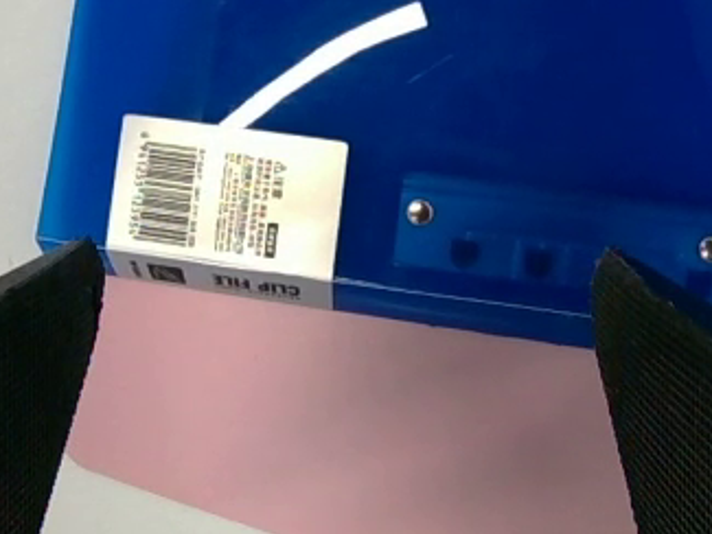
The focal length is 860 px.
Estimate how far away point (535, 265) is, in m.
0.255
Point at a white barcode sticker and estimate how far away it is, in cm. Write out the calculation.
Location: (217, 209)
Edge pixels: (112, 194), (335, 225)
Size in pixels = sqrt((335 - 112)^2 + (225 - 194)^2) = 225 px
True size ≈ 6.9 cm
Depth = focal length * true size / size in pixels = 860 * 6.9 / 225 = 26.4 cm
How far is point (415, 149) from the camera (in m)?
0.258
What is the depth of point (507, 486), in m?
0.269
